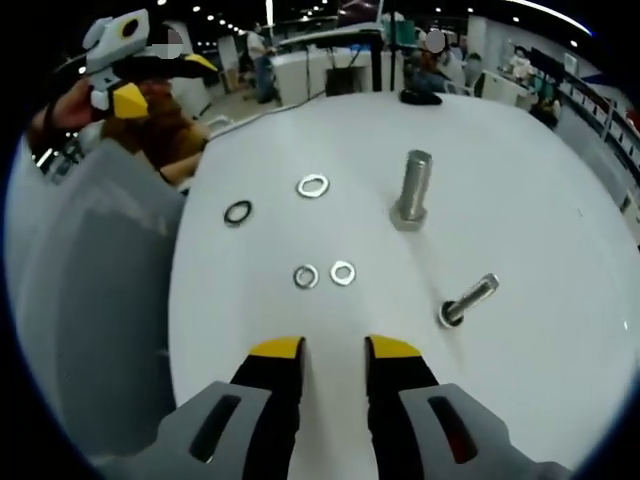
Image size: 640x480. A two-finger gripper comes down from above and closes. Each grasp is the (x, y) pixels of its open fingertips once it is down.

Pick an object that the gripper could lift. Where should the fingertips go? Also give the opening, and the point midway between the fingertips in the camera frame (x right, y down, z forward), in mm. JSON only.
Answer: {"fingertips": [[459, 286], [470, 321]], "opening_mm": 23, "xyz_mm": [81, 35, 102]}

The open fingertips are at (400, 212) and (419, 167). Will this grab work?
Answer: Yes

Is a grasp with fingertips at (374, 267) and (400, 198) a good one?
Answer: No

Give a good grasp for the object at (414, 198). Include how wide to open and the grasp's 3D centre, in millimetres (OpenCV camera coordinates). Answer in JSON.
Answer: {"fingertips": [[382, 185], [444, 195]], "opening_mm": 51, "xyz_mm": [67, -42, 149]}

